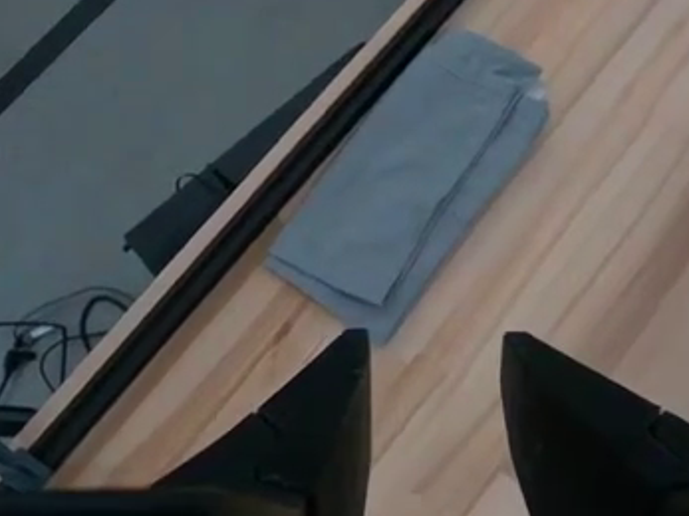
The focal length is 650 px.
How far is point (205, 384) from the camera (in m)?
0.479
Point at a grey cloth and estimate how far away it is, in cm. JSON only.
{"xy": [433, 155], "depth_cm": 50.6}
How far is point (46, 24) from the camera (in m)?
1.586
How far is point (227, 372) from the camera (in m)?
0.481
